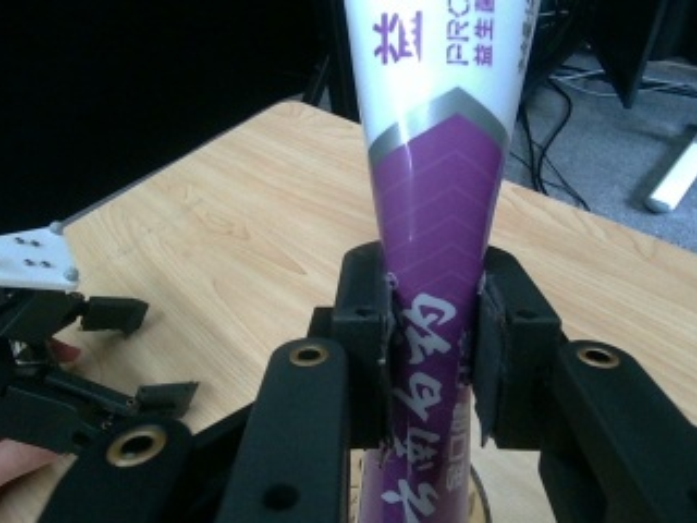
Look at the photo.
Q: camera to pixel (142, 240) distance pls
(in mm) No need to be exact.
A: 446 mm.
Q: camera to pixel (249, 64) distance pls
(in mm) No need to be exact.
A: 1259 mm.
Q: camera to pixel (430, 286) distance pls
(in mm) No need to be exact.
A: 84 mm.
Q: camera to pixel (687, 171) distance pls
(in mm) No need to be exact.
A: 1274 mm.
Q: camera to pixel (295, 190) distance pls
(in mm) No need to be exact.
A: 471 mm.
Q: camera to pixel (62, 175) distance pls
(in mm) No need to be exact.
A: 933 mm.
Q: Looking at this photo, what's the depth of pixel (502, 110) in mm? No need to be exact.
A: 77 mm.
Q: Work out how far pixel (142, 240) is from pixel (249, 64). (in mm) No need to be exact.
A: 956 mm.
